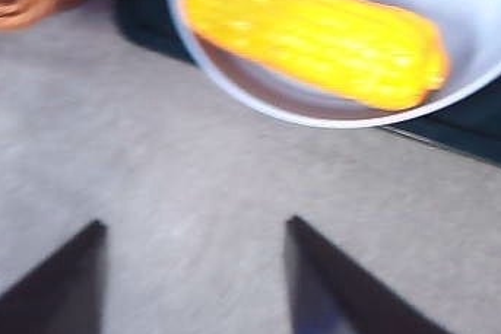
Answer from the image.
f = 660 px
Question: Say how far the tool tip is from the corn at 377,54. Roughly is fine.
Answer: roughly 18 cm

